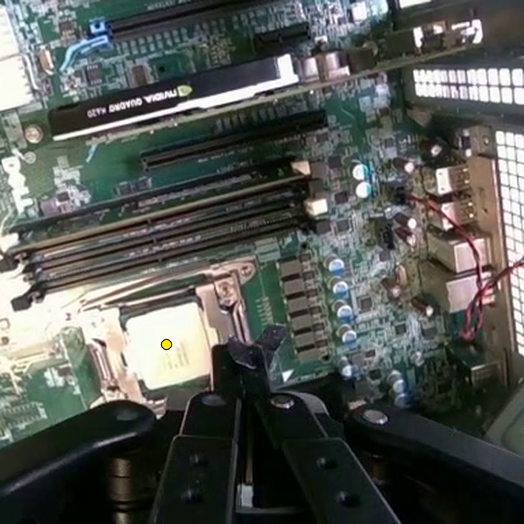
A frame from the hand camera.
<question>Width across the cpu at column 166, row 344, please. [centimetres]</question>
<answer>roughly 4.6 cm</answer>
